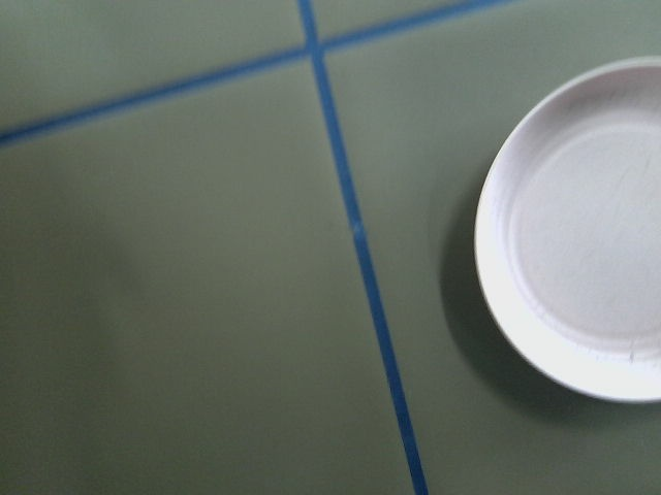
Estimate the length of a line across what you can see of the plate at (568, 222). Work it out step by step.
Actual span: about 21.2 cm
Opposite edges: (568, 83), (568, 386)
Span in the image = 386 - 83 = 303 px
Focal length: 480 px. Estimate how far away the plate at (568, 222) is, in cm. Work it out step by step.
Depth = focal length * actual span / span in the image = 480 * 21.2 / 303 = 33.6 cm
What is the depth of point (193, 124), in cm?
36.3
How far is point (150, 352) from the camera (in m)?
0.376
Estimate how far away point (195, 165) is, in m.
0.365
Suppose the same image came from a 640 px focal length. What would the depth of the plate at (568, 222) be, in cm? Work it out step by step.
Depth = focal length * actual span / span in the image = 640 * 21.2 / 303 = 44.8 cm
